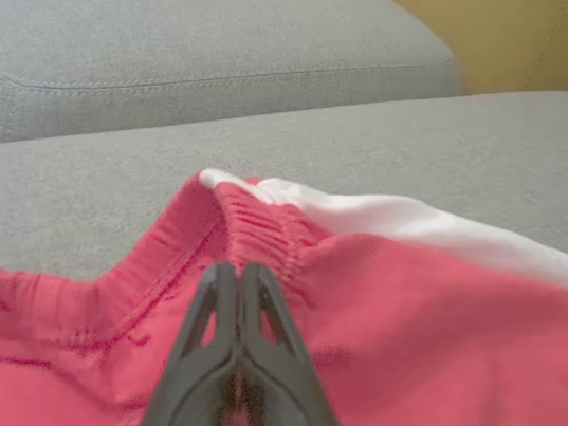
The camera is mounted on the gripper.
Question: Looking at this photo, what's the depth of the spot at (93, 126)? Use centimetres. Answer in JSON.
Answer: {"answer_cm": 41.3}

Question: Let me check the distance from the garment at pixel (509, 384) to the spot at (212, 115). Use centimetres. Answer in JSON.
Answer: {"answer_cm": 36.5}

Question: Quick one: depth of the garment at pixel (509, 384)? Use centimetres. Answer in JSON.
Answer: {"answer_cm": 15.8}

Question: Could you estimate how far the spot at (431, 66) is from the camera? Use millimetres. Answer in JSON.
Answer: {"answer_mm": 609}

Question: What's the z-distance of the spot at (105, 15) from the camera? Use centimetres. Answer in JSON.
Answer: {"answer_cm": 46.6}

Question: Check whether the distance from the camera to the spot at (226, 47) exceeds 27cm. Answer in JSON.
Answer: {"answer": true}

